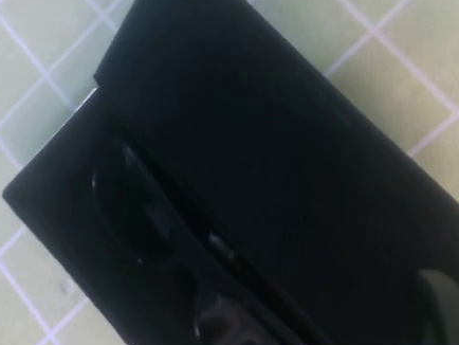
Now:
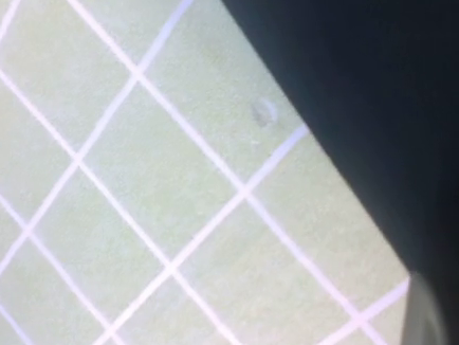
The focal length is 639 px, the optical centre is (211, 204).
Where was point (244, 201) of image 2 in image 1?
[49, 341]
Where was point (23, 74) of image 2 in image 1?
out of view
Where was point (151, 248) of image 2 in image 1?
out of view
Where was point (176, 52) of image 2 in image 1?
[20, 248]
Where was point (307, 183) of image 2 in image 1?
[87, 331]
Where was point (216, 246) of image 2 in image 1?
out of view
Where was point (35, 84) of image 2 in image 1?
out of view
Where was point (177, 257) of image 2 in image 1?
out of view
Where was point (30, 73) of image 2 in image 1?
out of view
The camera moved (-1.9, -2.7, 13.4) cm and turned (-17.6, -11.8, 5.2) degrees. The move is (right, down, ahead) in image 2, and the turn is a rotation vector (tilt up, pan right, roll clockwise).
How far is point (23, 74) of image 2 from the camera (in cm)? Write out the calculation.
In image 1: out of view, so can't triangulate
Depth by eye ≈ 21.5 cm
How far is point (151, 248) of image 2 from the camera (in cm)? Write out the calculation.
In image 1: out of view, so can't triangulate
Depth by eye ≈ 20.8 cm
